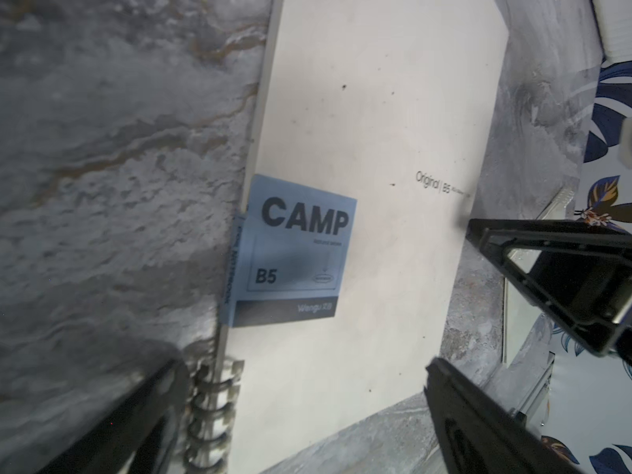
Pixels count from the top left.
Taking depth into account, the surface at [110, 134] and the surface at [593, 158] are 726 mm apart.
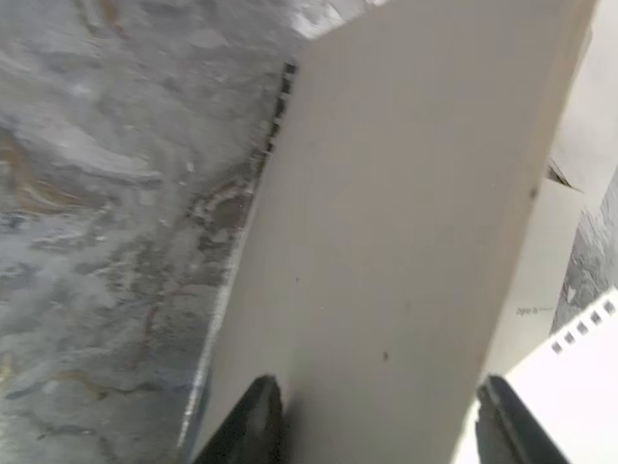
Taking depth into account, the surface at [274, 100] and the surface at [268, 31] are 32 mm apart.
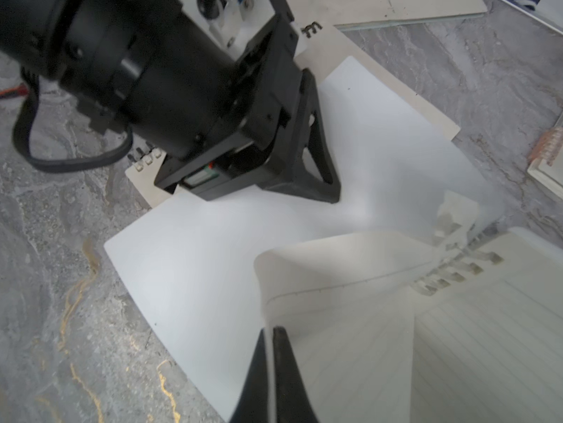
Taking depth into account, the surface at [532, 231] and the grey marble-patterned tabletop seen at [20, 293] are 435 mm apart.
